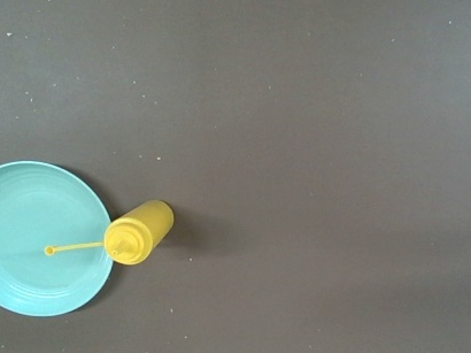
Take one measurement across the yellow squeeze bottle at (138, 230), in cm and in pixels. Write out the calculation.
Actual size: about 4.3 cm
Edges: (123, 215), (154, 246)
Apparent size = sqrt((154 - 123)^2 + (246 - 215)^2) = 44 px
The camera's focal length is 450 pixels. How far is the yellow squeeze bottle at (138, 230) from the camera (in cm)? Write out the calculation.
Depth = focal length * actual size / apparent size = 450 * 4.3 / 44 = 44.0 cm
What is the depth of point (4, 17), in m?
0.524
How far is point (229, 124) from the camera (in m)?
0.553
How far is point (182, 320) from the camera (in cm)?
60.0
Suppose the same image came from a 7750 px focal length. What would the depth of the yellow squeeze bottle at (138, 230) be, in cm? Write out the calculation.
Depth = focal length * actual size / apparent size = 7750 * 4.3 / 44 = 757.4 cm
